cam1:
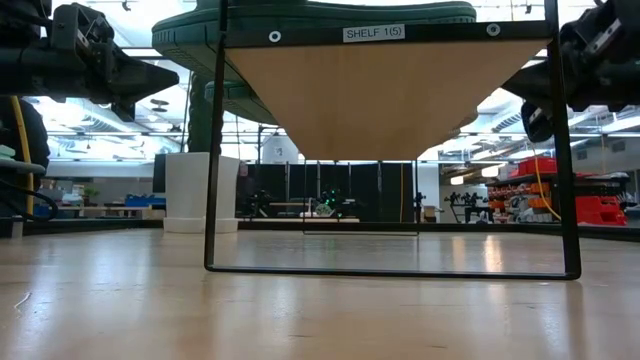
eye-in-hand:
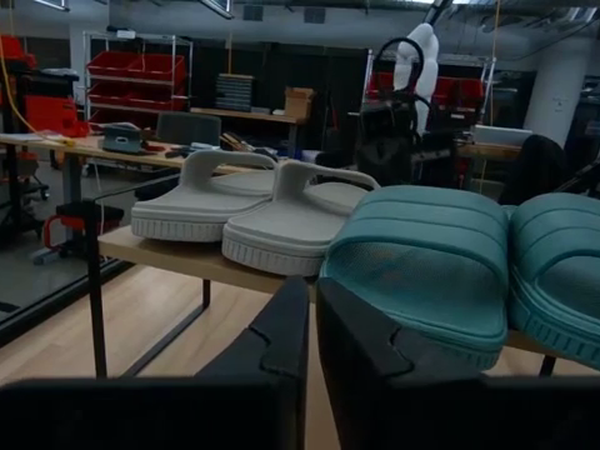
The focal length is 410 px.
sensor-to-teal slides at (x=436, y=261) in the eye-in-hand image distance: 0.7 feet
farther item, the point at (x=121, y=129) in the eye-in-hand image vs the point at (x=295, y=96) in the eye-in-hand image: The point at (x=295, y=96) in the eye-in-hand image
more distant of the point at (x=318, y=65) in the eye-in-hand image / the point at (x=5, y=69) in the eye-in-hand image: The point at (x=318, y=65) in the eye-in-hand image
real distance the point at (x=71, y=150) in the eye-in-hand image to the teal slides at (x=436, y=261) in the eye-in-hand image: 8.1 feet
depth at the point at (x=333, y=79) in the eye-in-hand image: 14.6 feet
